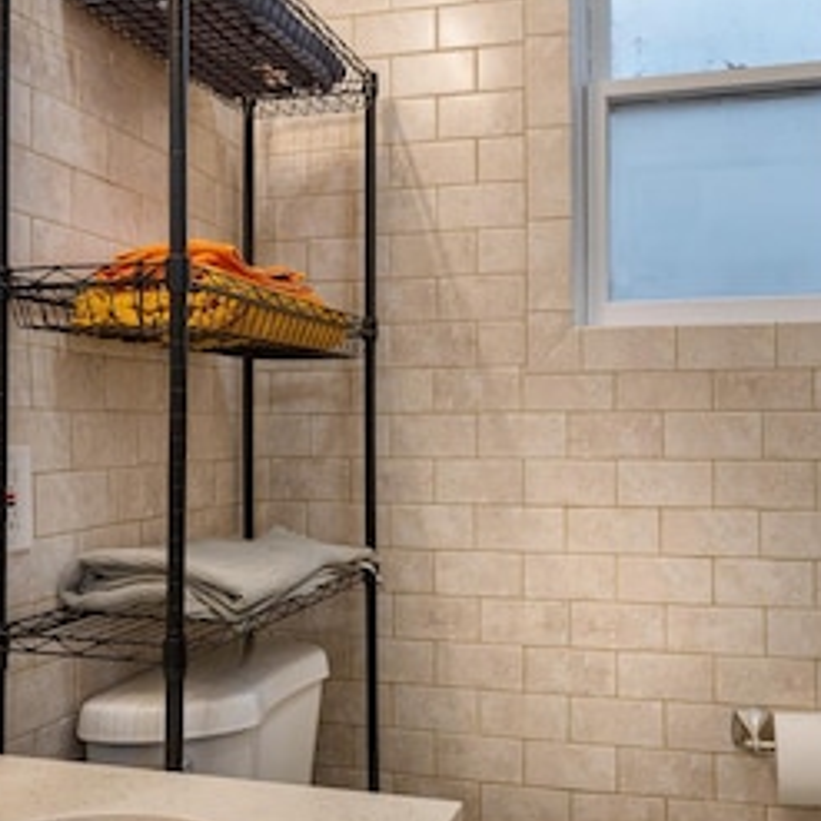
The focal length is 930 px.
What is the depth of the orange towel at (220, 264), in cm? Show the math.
Opposite edges: (96, 270), (309, 284)
Actual size ≈ 28.8 cm
Size in the image = sqrt((309 - 96)^2 + (284 - 270)^2) = 213 px
Distance from the camera = focal length * actual size / size in the image = 930 * 28.8 / 213 = 125.7 cm
